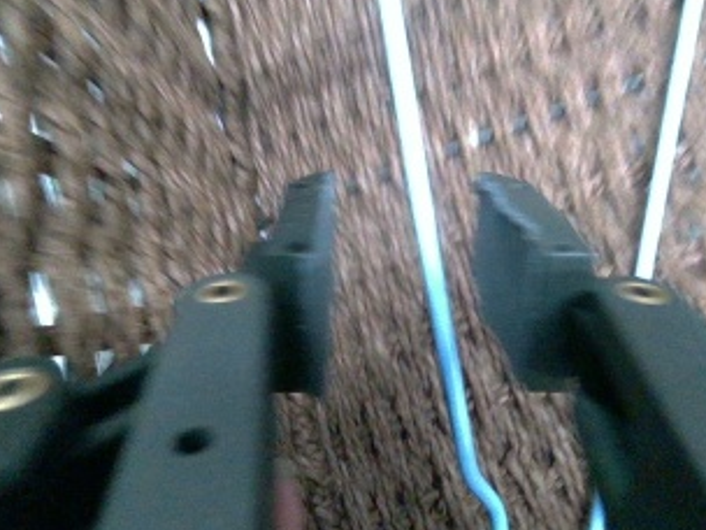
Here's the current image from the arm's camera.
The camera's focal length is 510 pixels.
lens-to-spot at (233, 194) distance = 15.7 cm
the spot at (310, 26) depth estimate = 16.7 cm
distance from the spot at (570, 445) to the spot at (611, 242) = 6.1 cm
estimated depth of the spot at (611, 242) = 14.6 cm
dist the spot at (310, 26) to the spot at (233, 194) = 6.2 cm
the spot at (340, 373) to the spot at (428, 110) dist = 8.8 cm
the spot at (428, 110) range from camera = 15.8 cm
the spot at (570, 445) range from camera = 14.6 cm
